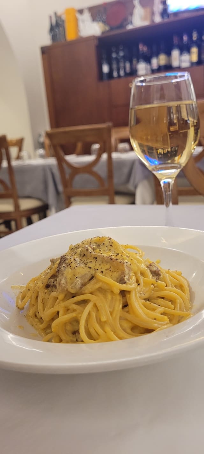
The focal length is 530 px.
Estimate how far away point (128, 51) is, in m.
5.000
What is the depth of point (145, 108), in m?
1.800
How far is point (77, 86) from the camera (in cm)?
532.1
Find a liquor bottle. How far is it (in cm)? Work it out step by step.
Pixel: (194, 49)
Opposite edges: (194, 65), (195, 30)
Span in pixels = √((195 - 194)² + (65 - 30)²) = 35 px
Actual span ≈ 31.4 cm
Distance from the camera = focal length · actual span / span in pixels = 530 · 31.4 / 35 = 475.5 cm
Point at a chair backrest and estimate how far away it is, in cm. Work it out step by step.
Pixel: (74, 170)
Opposite edges: (76, 126), (91, 195)
Span in pixels = √((91 - 76)² + (195 - 126)²) = 71 px
Actual span ≈ 42.5 cm
Distance from the camera = focal length · actual span / span in pixels = 530 · 42.5 / 71 = 317.3 cm
